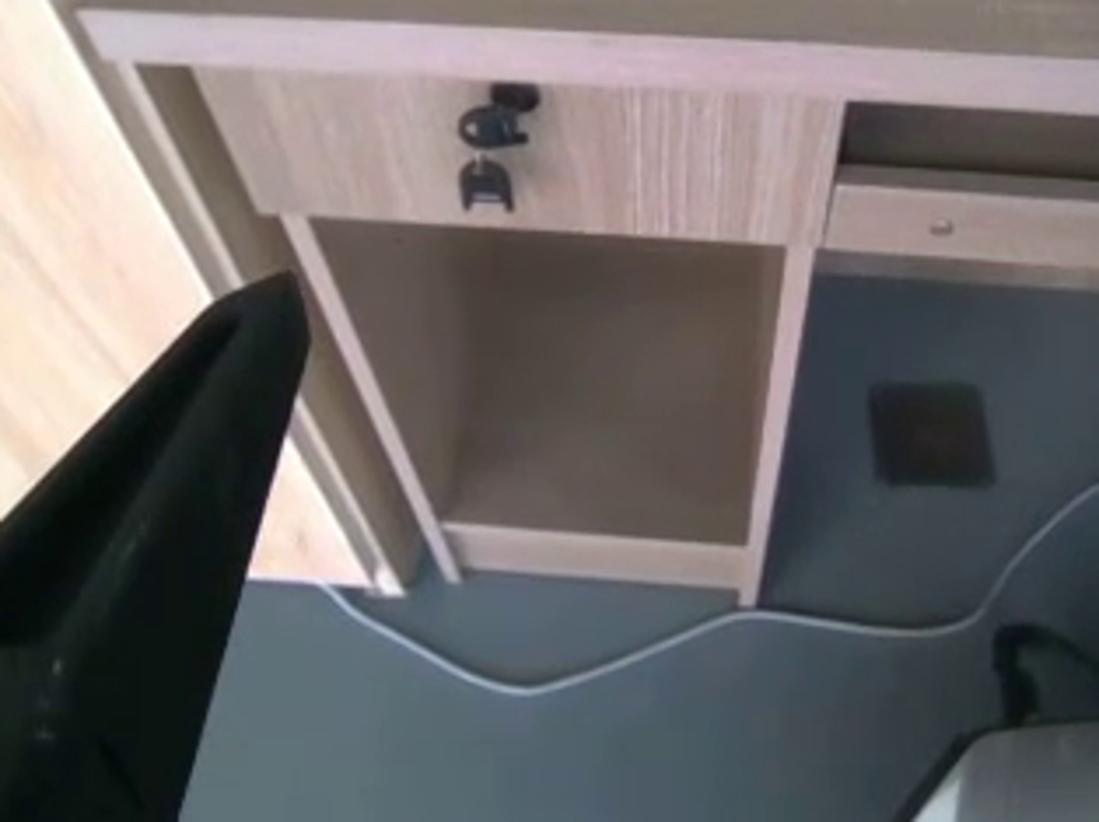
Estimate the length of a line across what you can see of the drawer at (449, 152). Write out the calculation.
True span ≈ 29.5 cm
Opposite edges: (225, 139), (829, 174)
Span in the image = √((829 − 225)² + (174 − 139)²) = 605 px
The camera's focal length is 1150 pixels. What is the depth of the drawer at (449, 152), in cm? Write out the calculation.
Depth = focal length × true span ÷ span in the image = 1150 × 29.5 ÷ 605 = 56.1 cm
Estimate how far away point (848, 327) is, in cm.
125.1
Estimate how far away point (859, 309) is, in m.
1.261
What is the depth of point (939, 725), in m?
1.037
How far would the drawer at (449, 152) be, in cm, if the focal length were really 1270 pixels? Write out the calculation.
Depth = focal length × true span ÷ span in the image = 1270 × 29.5 ÷ 605 = 61.9 cm
